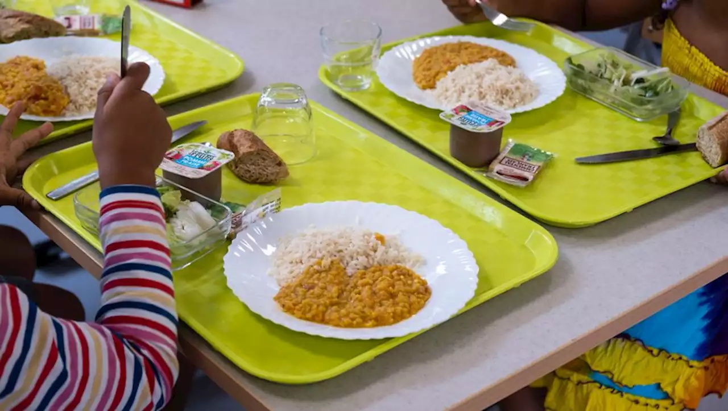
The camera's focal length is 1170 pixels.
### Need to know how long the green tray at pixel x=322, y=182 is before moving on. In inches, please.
20.4

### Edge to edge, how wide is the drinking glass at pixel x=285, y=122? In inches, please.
2.5

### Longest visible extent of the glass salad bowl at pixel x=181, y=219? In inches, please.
5.8

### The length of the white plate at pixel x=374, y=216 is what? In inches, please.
9.2

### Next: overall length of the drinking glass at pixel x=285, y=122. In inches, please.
3.5

